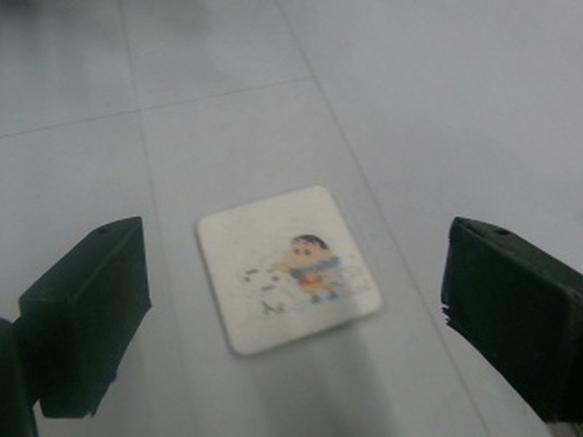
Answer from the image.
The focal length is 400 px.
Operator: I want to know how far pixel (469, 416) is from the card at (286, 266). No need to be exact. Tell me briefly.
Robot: The distance separating pixel (469, 416) and the card at (286, 266) is roughly 8 centimetres.
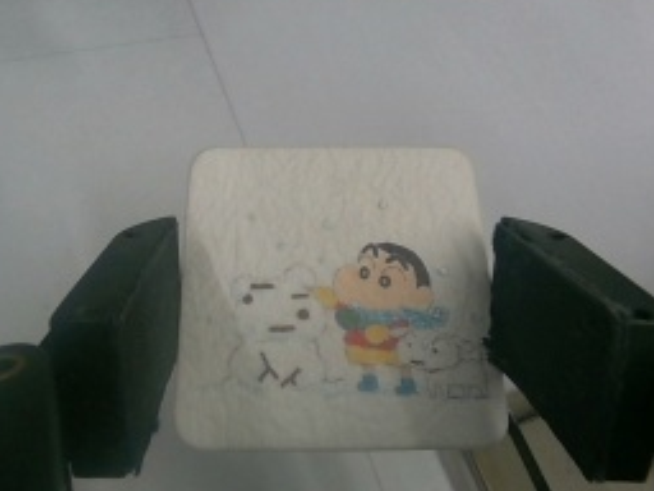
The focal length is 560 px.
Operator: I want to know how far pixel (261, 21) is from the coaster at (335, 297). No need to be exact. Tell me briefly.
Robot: The distance separating pixel (261, 21) and the coaster at (335, 297) is roughly 18 centimetres.
